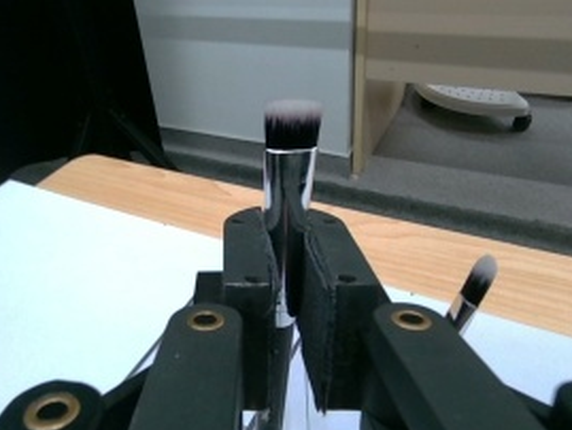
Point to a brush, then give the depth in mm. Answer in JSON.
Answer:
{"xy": [290, 167], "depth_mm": 95}

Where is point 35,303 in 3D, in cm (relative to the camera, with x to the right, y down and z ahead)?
(-17.9, 6.3, 31.1)

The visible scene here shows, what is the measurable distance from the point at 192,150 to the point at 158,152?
24.1 centimetres

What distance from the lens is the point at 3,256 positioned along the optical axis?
0.353 metres

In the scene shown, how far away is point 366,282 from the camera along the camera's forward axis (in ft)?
0.262

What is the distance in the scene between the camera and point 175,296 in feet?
1.025

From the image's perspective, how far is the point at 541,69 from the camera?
1.165m

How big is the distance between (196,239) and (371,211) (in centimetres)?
104.7

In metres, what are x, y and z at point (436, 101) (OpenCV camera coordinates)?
(0.535, -0.407, 1.720)

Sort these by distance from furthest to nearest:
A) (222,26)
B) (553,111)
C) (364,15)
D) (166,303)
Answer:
(553,111), (222,26), (364,15), (166,303)

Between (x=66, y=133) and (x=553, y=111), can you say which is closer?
(x=66, y=133)

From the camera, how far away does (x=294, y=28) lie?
50.77 inches

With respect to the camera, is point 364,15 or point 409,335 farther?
point 364,15

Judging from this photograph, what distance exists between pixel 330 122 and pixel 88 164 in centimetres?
100.7

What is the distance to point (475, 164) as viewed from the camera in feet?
4.984

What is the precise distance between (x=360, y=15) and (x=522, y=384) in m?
1.136

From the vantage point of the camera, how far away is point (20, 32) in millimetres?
1180

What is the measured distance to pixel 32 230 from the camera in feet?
1.243
